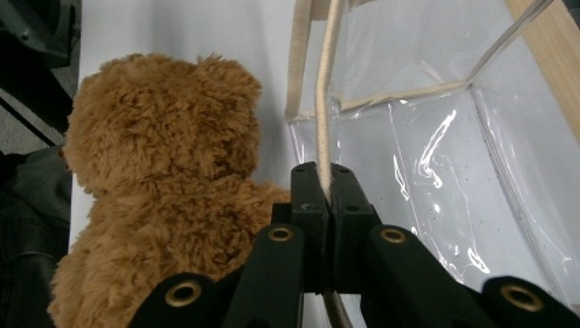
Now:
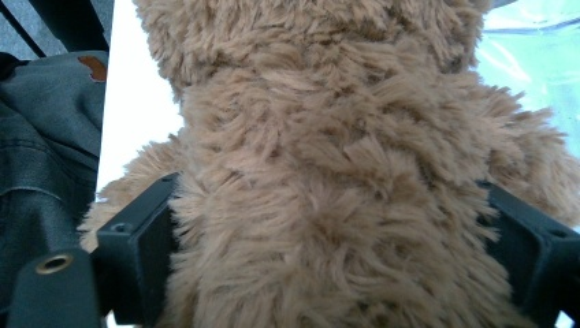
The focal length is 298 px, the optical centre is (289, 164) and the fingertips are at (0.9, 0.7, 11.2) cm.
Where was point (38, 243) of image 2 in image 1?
[39, 289]
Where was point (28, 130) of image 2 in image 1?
[28, 212]
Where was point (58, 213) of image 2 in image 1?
[50, 267]
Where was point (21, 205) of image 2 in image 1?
[26, 265]
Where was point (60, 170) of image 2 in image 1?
[51, 236]
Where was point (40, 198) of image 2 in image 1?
[38, 259]
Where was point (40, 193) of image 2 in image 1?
[38, 255]
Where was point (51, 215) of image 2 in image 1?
[46, 269]
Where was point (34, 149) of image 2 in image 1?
[33, 225]
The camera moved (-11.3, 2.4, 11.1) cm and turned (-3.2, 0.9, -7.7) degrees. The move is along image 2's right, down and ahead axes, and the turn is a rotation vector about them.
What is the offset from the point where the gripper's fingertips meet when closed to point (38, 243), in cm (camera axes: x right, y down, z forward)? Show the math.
Same point in image 1: (39, 289)
Lens distortion: small, but the shift is too small to rely on once the turn is undone
Depth ~ 21.7 cm
Right of the camera ~ -18.4 cm
Down from the camera ~ 5.9 cm
From the fingertips = (right, down, depth) - fingertips = (-18.4, 5.9, 21.7) - (0.9, 0.7, 11.2) = (-19.3, 5.2, 10.5) cm
Between the fingers? no
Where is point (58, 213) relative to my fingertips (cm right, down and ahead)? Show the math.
Same point in image 1: (50, 267)
Lens distortion: small, but the shift is too small to rely on once the turn is undone
Depth ~ 22.4 cm
Right of the camera ~ -17.6 cm
Down from the camera ~ 3.8 cm
From the fingertips = (right, down, depth) - fingertips = (-17.6, 3.8, 22.4) - (0.9, 0.7, 11.2) = (-18.5, 3.1, 11.2) cm
Between the fingers? no
